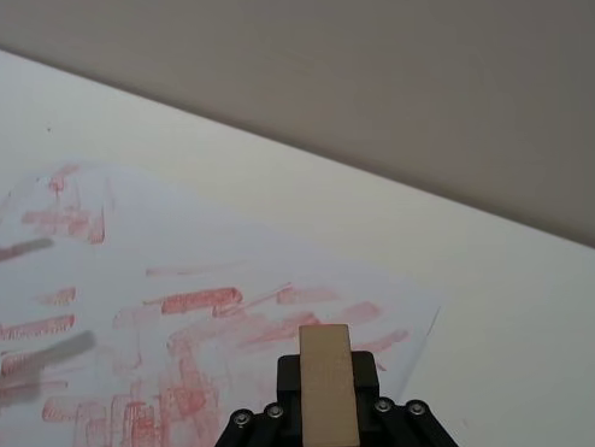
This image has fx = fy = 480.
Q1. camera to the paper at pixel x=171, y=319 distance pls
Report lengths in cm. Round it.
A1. about 25 centimetres

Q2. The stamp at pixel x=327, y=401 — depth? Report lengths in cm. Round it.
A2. about 14 centimetres

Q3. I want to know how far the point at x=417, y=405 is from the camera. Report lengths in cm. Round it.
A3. about 14 centimetres

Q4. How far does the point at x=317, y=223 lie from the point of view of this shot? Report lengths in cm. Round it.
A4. about 31 centimetres

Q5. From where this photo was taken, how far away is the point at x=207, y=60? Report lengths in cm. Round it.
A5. about 40 centimetres

